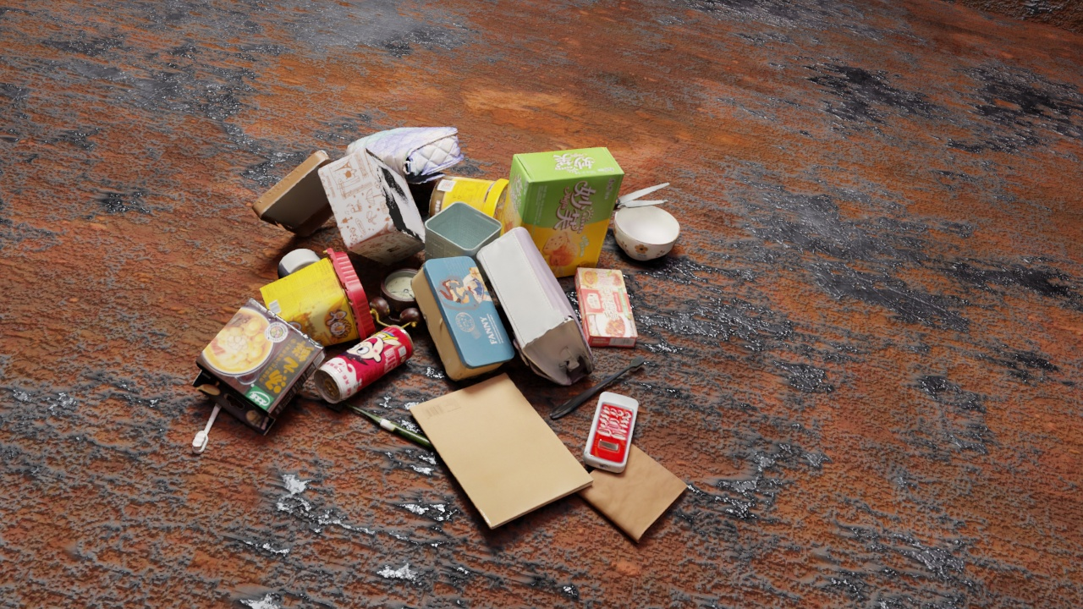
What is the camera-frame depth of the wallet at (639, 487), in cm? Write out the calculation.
Opposite edges: (592, 470), (655, 521)
Real size across the view ≈ 10.2 cm
Size in pixels = √((655 − 592)² + (521 − 470)²) = 81 px
Focal length ≈ 780 px
Distance = focal length × real size ÷ size in pixels = 780 × 10.2 ÷ 81 = 98.2 cm
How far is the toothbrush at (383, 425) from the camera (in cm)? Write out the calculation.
Opposite edges: (342, 404), (433, 446)
Real size across the view ≈ 12.7 cm
Size in pixels = √((433 − 342)² + (446 − 404)²) = 100 px
Distance = focal length × real size ÷ size in pixels = 780 × 12.7 ÷ 100 = 99.1 cm
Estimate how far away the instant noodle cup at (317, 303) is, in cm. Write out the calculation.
Opposite edges: (264, 305), (349, 257)
Real size across the view ≈ 13.2 cm
Size in pixels = √((349 − 264)² + (305 − 257)²) = 98 px
Distance = focal length × real size ÷ size in pixels = 780 × 13.2 ÷ 98 = 105.1 cm
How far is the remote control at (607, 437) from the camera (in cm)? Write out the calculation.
Opposite edges: (621, 395), (601, 469)
Real size across the view ≈ 10.2 cm
Size in pixels = √((621 − 601)² + (469 − 395)²) = 77 px
Distance = focal length × real size ÷ size in pixels = 780 × 10.2 ÷ 77 = 103.3 cm
